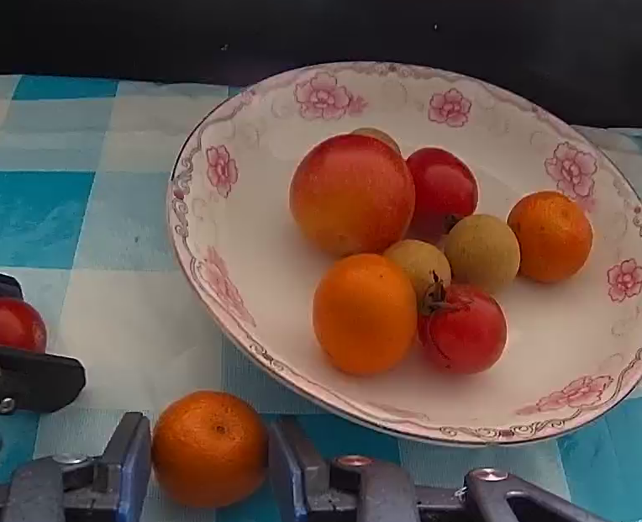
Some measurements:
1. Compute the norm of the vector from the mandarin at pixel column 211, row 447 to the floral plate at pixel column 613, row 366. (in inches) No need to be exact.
5in
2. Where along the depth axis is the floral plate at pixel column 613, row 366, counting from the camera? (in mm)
183mm
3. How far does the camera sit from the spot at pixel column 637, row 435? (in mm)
196mm
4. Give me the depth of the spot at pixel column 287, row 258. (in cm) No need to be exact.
22cm
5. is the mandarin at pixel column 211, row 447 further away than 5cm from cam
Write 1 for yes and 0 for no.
1
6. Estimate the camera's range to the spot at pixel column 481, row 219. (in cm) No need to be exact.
21cm
